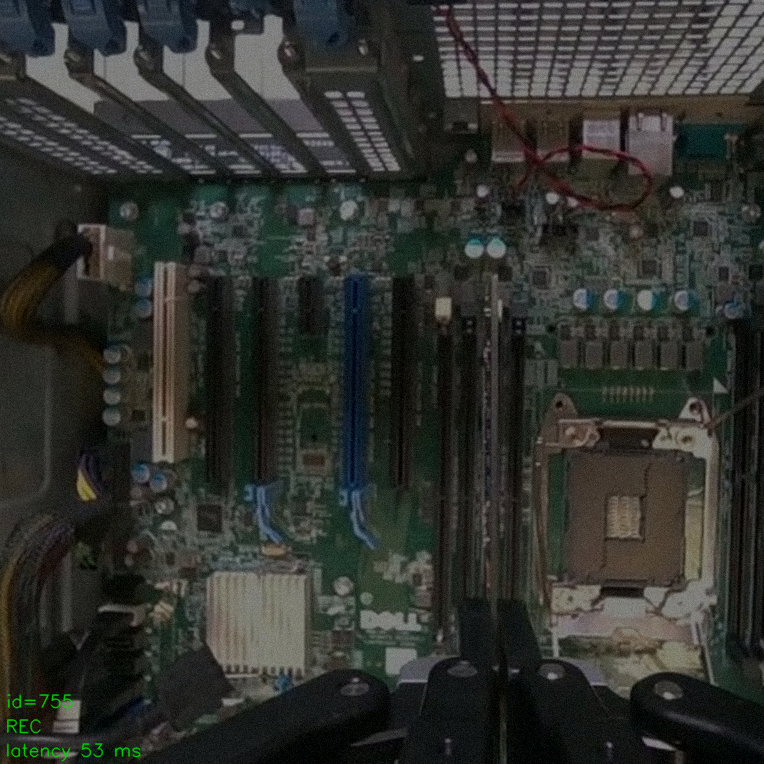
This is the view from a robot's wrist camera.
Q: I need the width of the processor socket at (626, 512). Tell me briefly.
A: Around 7.8 cm across.
